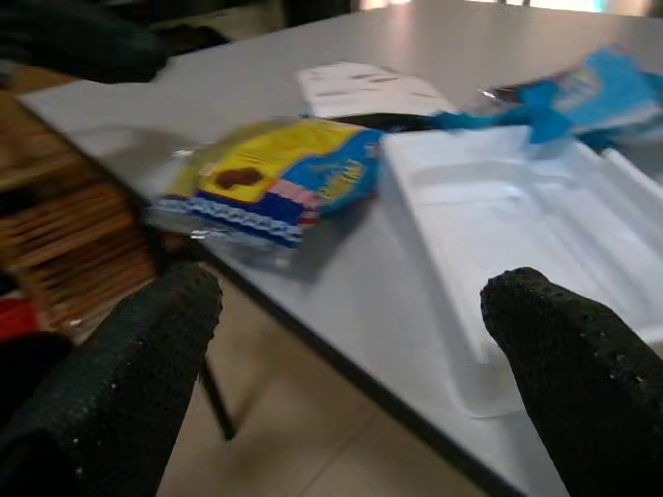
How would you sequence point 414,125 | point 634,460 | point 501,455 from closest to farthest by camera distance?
point 634,460
point 501,455
point 414,125

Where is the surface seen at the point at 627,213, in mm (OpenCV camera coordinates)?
(125, -13, 179)

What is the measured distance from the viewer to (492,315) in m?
0.100

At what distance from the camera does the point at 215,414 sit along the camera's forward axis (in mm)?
768

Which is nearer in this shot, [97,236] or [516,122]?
[516,122]

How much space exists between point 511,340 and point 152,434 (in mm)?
73

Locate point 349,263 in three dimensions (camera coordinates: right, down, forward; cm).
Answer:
(0.9, 1.0, 21.0)

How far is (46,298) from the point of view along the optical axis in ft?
3.485

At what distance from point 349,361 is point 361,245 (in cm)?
6.9

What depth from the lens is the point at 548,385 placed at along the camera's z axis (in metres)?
0.079

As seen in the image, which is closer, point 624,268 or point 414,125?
point 624,268

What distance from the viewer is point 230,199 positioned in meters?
0.195

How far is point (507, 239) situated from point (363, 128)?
10.4 centimetres

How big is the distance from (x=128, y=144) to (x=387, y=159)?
215 millimetres

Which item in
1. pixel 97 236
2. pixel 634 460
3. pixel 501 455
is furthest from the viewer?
pixel 97 236

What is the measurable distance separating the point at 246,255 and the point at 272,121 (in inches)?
3.69

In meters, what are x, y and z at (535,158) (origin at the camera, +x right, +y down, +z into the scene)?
(0.110, -0.046, 0.228)

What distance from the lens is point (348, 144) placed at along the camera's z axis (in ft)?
0.788

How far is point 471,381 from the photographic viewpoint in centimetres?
13.7

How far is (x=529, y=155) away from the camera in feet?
0.752

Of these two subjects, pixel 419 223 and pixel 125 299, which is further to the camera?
pixel 419 223

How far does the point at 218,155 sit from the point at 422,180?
110 mm

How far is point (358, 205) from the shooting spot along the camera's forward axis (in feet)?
0.809
